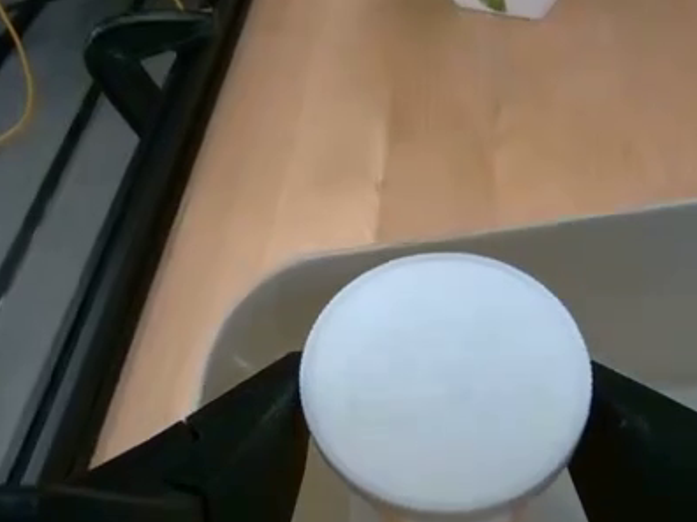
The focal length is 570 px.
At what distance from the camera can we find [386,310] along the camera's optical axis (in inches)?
3.72

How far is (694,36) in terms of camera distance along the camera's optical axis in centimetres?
23.3

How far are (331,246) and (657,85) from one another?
14.4 cm

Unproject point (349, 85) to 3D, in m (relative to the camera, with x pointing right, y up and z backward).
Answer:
(0.001, 0.085, -0.281)

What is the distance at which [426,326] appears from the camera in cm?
9.2

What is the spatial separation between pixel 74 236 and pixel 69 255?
69 millimetres

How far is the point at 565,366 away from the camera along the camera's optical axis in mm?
86

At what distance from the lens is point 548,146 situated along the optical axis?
0.222 m

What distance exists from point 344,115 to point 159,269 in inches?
4.29

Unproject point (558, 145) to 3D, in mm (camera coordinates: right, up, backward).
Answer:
(82, 45, -221)

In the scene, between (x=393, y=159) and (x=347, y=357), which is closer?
(x=347, y=357)

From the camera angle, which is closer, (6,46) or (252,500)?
(252,500)

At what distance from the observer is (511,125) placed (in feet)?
0.768

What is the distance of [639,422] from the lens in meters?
0.075

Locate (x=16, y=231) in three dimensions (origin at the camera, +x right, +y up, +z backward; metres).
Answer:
(-0.966, 0.086, -1.686)

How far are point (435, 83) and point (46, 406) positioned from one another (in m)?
0.207

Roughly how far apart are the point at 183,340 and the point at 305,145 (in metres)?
0.105

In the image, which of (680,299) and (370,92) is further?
(370,92)

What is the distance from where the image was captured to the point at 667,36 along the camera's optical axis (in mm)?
237

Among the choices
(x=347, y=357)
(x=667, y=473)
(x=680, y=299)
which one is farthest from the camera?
(x=680, y=299)

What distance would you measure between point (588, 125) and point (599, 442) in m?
0.169

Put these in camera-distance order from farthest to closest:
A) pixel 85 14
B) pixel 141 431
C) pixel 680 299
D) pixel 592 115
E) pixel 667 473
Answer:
pixel 85 14 → pixel 592 115 → pixel 141 431 → pixel 680 299 → pixel 667 473

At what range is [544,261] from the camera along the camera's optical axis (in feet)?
0.401
